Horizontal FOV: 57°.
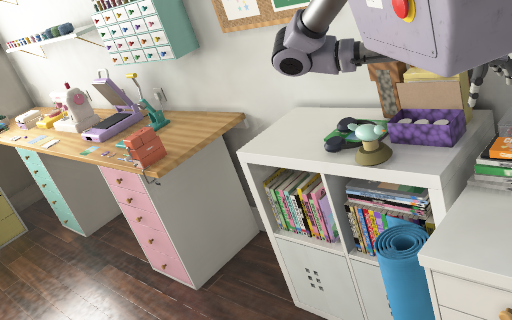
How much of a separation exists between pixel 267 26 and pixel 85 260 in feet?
6.72

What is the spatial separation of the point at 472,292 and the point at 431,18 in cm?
73.9

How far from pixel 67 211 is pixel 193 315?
5.010 feet

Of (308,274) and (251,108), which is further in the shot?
(251,108)

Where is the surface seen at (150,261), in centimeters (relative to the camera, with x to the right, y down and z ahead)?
(-60.0, 57.8, 266.2)

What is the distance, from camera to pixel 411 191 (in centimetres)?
136.8

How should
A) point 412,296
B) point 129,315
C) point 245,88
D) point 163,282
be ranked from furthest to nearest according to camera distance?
point 163,282 → point 129,315 → point 245,88 → point 412,296

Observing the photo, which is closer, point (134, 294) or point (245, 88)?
point (245, 88)

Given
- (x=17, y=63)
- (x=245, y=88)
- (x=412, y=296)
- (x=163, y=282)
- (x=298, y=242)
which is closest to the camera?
(x=412, y=296)

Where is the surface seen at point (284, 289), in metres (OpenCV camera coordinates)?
(0.134, 0.610, 2.204)

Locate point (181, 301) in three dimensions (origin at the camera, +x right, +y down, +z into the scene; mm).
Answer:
(-378, 717, 2372)

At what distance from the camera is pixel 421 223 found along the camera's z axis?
1.36 metres

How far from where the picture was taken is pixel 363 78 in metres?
1.68

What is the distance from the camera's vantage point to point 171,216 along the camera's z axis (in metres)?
2.26

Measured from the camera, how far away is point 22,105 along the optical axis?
4.15 m

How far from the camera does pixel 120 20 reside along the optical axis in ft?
7.40

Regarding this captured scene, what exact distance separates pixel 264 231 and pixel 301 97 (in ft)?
3.32

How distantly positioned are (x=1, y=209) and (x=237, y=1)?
2.78 meters

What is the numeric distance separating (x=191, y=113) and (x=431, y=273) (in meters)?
1.68

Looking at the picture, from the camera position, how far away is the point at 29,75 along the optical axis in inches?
154.35

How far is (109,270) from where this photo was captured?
285.2cm

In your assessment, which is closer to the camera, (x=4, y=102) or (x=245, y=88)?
(x=245, y=88)

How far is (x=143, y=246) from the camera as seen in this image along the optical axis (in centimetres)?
260.4
